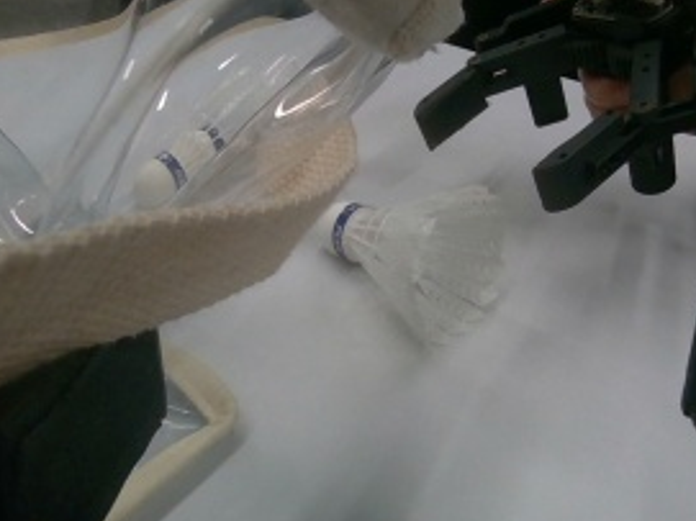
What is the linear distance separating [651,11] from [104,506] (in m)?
0.270

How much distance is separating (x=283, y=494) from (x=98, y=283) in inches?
4.64

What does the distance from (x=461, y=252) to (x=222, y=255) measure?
0.546 ft

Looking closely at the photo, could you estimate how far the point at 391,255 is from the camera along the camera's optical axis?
8.92 inches

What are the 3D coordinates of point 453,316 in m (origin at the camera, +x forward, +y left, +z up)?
(0.237, -0.045, -0.024)

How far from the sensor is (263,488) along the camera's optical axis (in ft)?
0.526

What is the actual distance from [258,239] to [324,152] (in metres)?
0.033

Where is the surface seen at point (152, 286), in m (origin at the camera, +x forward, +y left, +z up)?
(0.071, 0.024, -0.003)

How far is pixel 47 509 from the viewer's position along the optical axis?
61mm

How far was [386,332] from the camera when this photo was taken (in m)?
0.224

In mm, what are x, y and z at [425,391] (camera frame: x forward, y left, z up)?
(200, -28, -47)

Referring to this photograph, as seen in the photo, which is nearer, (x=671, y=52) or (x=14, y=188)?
(x=671, y=52)

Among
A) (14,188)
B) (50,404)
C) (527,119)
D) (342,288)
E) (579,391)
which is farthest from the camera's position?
(527,119)

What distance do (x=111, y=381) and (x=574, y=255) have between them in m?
0.267

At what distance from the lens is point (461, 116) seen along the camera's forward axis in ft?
0.938

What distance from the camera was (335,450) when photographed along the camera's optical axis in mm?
174

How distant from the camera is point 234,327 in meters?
0.214

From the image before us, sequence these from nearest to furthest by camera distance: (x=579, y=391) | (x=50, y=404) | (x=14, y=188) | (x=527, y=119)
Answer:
(x=50, y=404), (x=579, y=391), (x=14, y=188), (x=527, y=119)

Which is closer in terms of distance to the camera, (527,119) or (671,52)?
(671,52)

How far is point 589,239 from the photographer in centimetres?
30.7

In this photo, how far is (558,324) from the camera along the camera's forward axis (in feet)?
0.794

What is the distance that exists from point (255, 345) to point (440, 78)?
377mm

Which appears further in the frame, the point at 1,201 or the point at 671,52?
the point at 1,201
